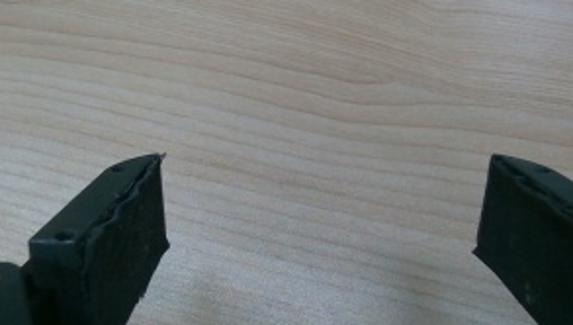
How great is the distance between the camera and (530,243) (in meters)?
0.08

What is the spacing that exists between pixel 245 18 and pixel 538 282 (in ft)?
0.47

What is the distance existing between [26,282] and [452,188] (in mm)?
119

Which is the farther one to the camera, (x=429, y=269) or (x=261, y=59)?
(x=261, y=59)

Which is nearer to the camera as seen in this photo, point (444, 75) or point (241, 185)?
point (241, 185)

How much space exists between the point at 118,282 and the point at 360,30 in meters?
0.14

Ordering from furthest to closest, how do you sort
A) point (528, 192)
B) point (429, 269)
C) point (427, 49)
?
point (427, 49), point (429, 269), point (528, 192)

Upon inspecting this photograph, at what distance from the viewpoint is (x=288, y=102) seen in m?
0.15

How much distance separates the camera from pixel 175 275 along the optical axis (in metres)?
0.12

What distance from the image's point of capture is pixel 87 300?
0.06 meters

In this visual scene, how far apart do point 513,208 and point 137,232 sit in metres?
0.07

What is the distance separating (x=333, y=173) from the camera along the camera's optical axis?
14.0cm

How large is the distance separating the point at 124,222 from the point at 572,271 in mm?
76

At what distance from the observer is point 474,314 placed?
11.7cm

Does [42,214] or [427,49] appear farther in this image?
[427,49]

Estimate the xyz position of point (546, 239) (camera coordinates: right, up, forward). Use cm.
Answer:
(4.6, -1.4, 7.5)

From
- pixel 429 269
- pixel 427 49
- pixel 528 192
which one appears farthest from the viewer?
pixel 427 49

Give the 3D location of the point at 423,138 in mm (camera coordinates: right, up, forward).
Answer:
(47, 9, 147)

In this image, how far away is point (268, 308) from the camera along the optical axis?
118mm

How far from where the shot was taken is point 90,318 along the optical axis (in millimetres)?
65

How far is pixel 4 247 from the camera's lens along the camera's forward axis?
126mm

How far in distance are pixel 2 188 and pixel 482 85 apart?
171 millimetres

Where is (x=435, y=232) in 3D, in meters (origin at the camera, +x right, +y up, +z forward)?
(0.045, -0.021, 0.129)
